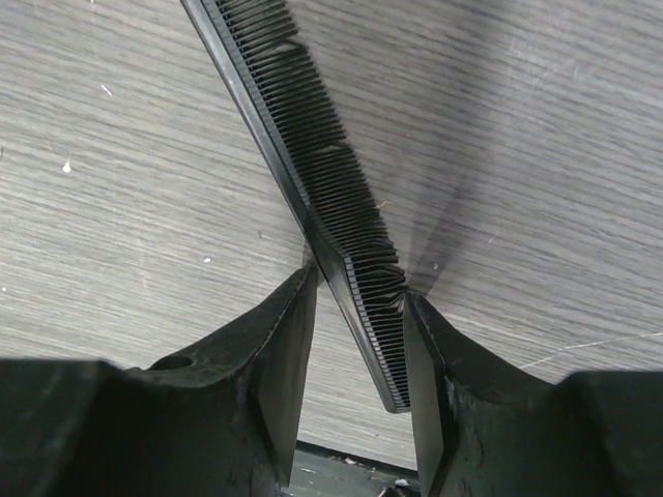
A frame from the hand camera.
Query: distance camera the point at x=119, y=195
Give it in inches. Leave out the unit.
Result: 5.7
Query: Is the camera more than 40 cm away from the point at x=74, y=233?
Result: Nope.
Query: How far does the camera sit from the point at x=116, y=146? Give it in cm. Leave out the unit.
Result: 13.4
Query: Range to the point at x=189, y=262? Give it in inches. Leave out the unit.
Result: 6.3
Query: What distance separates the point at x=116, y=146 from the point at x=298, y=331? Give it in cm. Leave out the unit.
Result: 7.6
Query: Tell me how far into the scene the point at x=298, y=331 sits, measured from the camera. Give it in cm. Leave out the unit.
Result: 11.8
